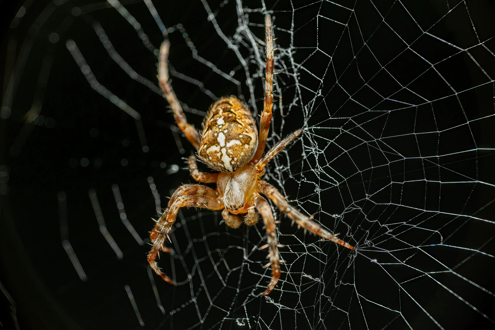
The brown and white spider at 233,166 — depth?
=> 4 cm
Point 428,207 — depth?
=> 3 cm
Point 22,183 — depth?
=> 6 cm
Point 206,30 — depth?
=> 5 cm
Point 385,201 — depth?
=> 3 cm
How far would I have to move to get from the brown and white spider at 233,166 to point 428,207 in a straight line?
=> 2 cm
